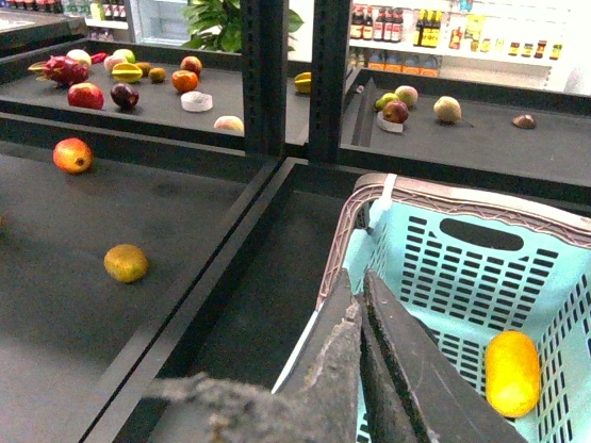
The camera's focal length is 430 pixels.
the mango len	4.3 in.
the mango depth	20.1 in.
breadth of the mango	2.5 in.
depth reading for the basket	20.2 in.
